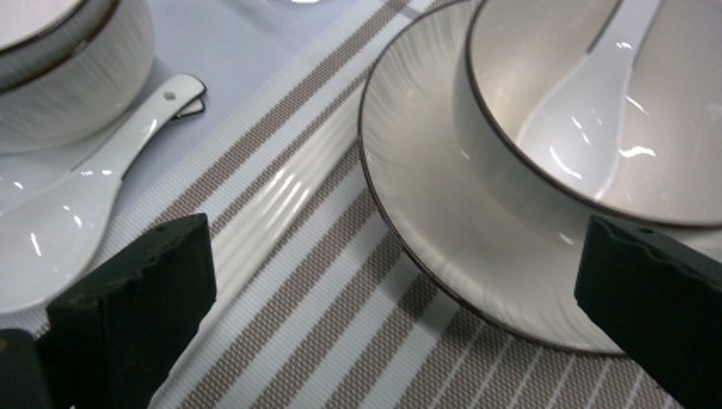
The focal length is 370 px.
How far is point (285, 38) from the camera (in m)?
0.221
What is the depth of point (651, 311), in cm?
6.7
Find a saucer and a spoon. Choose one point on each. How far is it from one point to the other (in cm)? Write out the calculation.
Saucer: at (498, 251), depth ≈ 16.8 cm
Spoon: at (51, 225), depth ≈ 16.0 cm
Gap in the image plane ≈ 19.8 cm
Depth gap = 16.8 − 16.0 = 0.8 cm
Straight-line distance = √(gap in the image plane² + depth gap²) = √(19.8² + 0.8²) = 19.8 cm
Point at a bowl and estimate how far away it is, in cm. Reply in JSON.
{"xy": [75, 48], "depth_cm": 13.3}
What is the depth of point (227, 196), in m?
0.180
